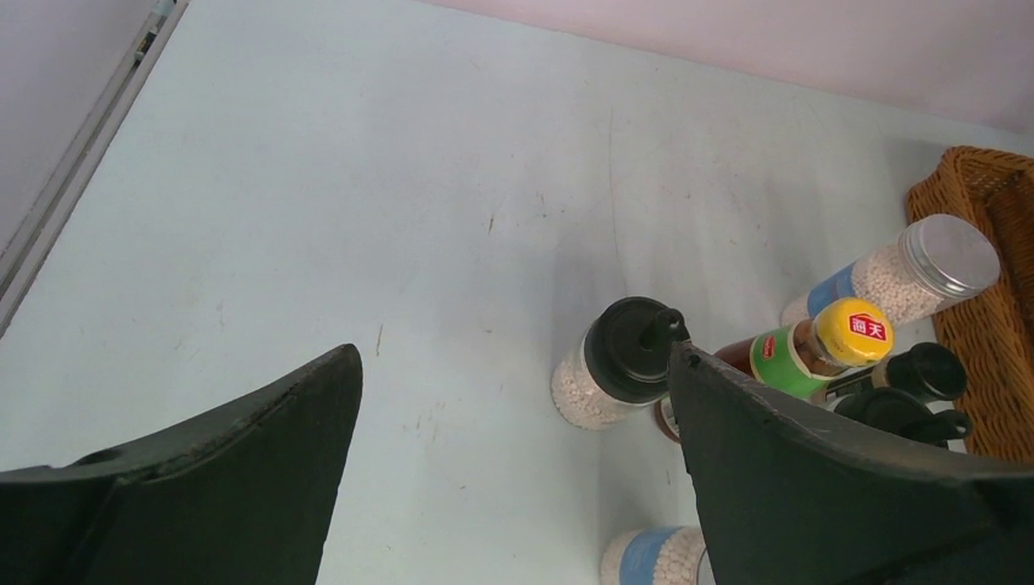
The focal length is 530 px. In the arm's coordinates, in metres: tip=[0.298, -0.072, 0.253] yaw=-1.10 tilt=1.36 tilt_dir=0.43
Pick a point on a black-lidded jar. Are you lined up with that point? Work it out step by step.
Black-lidded jar: at (612, 372)
Where the gripper would land if lowered straight down: (452, 479)
Offset right in the image ≈ 0.083 m
Offset up in the image ≈ 0.046 m
Image right, in the arm's axes = (cos(yaw), sin(yaw)) = (cos(-1.10), sin(-1.10)) = (0.454, -0.891)
Image up, in the arm's axes = (-sin(yaw), cos(yaw)) = (0.891, 0.454)
Move = offset right × image right + offset up × image up = 0.083 × (0.454, -0.891) + 0.046 × (0.891, 0.454) = (0.079, -0.053) m
Goal = tip + move = (0.298, -0.072) + (0.079, -0.053) = (0.377, -0.125) m
Length of the move = √(0.079² + (-0.053)²) = 0.095 m
Lined up (within 0.02 m)? 0.095 ≥ 0.02, so no
